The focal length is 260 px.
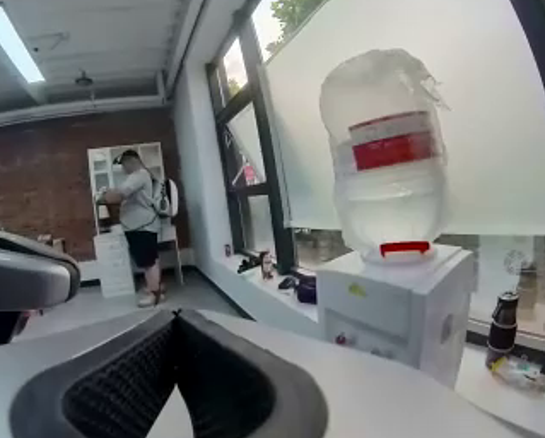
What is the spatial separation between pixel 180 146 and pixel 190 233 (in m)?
1.235

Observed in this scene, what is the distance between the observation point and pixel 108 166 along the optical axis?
9.124 feet

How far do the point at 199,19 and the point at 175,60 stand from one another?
0.792 meters

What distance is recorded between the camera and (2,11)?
75.1 cm

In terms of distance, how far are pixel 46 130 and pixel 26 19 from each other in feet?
5.858

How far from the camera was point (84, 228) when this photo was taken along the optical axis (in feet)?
9.478

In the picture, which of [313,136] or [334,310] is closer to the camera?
[334,310]

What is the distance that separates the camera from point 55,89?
2.416m

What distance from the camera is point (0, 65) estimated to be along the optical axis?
1.481 m

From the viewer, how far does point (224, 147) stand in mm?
2729

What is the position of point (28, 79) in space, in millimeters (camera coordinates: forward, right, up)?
(1562, -2321, 1394)

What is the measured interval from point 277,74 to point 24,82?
2823mm

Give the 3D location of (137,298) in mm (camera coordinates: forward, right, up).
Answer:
(2595, -1443, -939)

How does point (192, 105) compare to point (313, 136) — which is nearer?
point (313, 136)

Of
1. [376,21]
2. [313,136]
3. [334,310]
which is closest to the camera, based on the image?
[334,310]

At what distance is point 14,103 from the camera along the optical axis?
7.033 feet

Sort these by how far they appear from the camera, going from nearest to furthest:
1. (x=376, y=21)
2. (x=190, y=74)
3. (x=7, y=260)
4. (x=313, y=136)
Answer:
1. (x=7, y=260)
2. (x=376, y=21)
3. (x=313, y=136)
4. (x=190, y=74)

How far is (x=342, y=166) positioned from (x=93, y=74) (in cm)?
345.0

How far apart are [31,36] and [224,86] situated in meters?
2.120

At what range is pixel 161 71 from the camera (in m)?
2.948

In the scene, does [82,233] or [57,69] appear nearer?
[57,69]

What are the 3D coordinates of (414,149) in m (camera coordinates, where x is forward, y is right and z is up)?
(0.547, 0.305, 0.135)

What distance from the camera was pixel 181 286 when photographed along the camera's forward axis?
9.606ft
